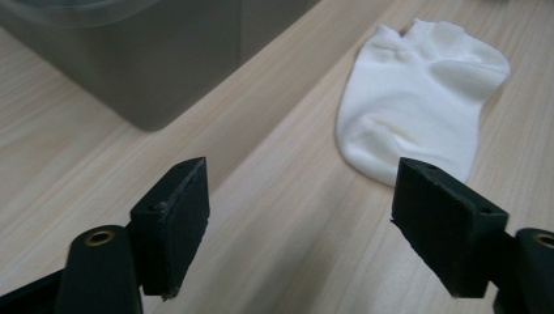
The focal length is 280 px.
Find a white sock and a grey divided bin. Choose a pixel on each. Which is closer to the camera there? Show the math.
White sock: at (427, 75), depth ≈ 19.2 cm
Grey divided bin: at (149, 51), depth ≈ 11.2 cm
Comparison: 11.2 < 19.2
Answer: grey divided bin
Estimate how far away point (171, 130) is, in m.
0.16
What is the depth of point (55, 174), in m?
0.14
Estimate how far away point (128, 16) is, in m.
0.09
